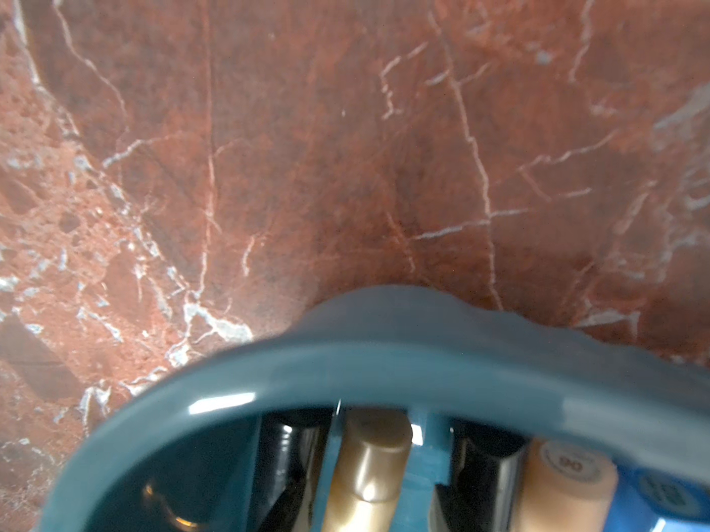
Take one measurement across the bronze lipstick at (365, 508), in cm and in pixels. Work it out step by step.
Real size ≈ 1.9 cm
Edges: (327, 500), (393, 515)
Size in the image = √((393 − 327)² + (515 − 500)²) = 68 px
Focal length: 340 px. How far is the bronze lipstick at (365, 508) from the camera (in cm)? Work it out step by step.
Depth = focal length × real size ÷ size in the image = 340 × 1.9 ÷ 68 = 9.5 cm
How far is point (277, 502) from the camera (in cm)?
8.4
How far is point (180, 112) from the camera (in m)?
0.090
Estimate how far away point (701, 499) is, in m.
0.088
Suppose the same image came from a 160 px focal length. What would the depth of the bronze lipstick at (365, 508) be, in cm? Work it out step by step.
Depth = focal length × real size ÷ size in the image = 160 × 1.9 ÷ 68 = 4.5 cm
